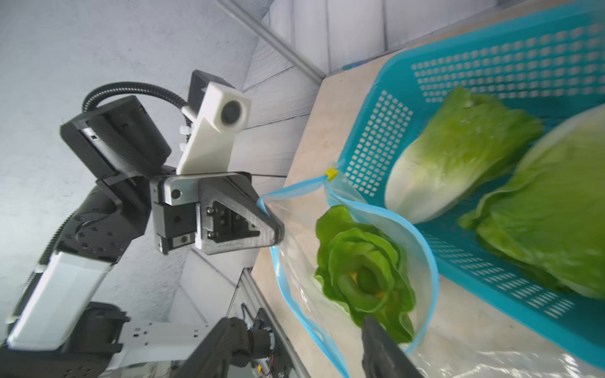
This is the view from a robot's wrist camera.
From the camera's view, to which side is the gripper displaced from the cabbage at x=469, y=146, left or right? left
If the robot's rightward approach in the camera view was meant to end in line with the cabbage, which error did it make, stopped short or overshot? stopped short
